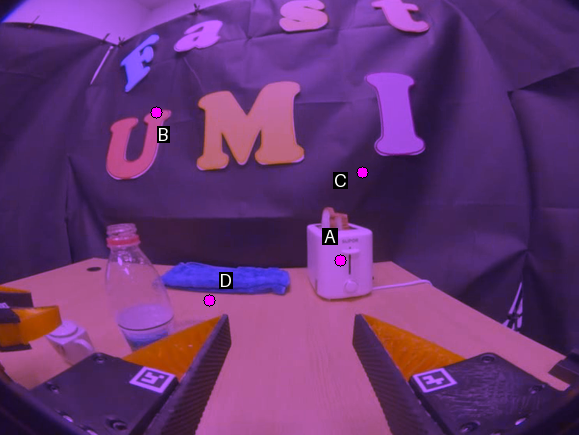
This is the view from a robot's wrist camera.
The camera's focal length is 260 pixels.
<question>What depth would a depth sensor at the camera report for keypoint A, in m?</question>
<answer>About 0.495 m.</answer>
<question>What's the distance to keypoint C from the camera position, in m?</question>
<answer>0.676 m or so.</answer>
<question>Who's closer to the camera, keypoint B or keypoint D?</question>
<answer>Keypoint D, I think.</answer>
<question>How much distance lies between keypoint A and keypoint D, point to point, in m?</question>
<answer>It's about 0.314 m.</answer>
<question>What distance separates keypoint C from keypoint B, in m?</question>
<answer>It comes to 0.830 m.</answer>
